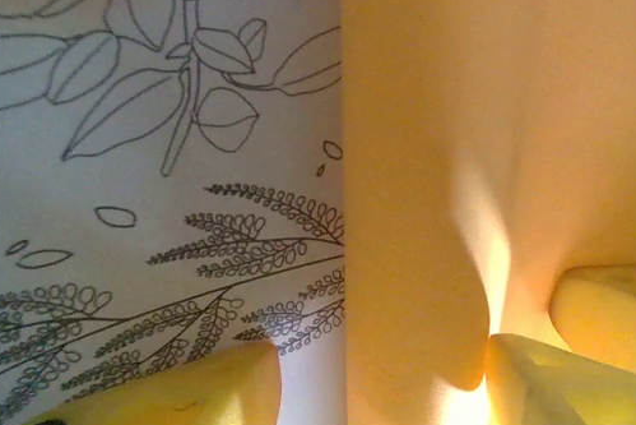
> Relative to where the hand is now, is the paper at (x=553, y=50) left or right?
Right.
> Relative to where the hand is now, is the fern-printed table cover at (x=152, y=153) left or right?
Left.
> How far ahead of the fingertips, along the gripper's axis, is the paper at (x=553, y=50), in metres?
0.025 metres.
